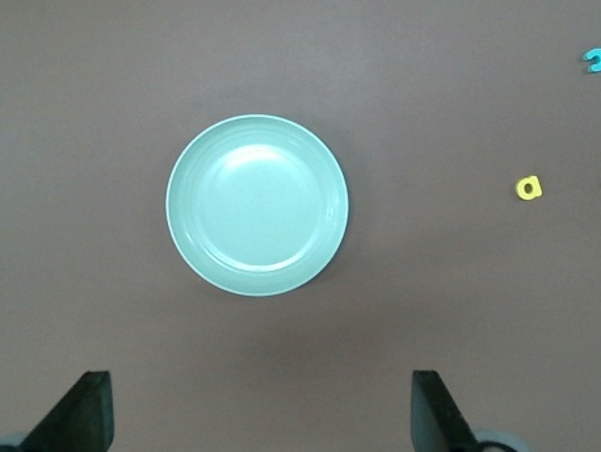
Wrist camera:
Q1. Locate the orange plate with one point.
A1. I can't spot any orange plate.

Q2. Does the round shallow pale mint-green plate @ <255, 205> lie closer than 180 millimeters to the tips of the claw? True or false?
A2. false

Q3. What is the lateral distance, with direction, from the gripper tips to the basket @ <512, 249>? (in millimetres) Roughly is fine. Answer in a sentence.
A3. No basket in view, so I can't say.

